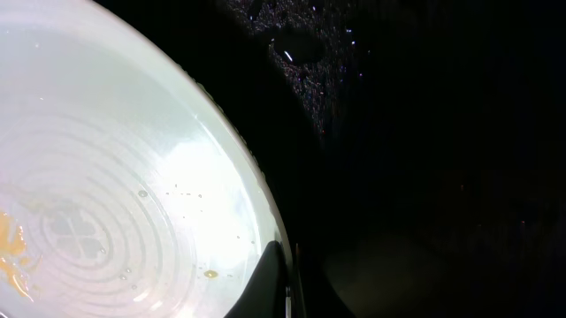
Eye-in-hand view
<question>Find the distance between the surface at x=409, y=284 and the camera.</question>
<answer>9.7 cm</answer>
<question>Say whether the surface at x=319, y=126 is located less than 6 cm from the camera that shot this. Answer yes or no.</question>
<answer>no</answer>
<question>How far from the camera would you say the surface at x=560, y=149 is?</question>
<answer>7.5 cm</answer>
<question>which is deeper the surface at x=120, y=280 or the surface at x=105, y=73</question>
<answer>the surface at x=120, y=280</answer>
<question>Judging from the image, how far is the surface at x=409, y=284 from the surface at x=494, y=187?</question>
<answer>4.2 cm</answer>
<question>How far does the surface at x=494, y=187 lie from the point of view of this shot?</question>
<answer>8.2 cm</answer>
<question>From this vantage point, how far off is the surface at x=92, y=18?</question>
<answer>8.2 cm</answer>
